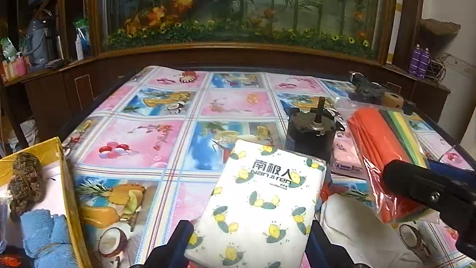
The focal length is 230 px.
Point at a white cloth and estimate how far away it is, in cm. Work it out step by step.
Pixel: (252, 228)
Endpoints: (211, 195), (309, 230)
Span in pixels = √((309 − 211)² + (230 − 195)²) = 104 px
True span ≈ 5.0 cm
Distance = focal length × true span ÷ span in pixels = 230 × 5.0 ÷ 104 = 11.1 cm
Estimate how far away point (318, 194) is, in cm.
11.4
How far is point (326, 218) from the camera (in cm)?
19.5
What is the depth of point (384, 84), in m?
1.282
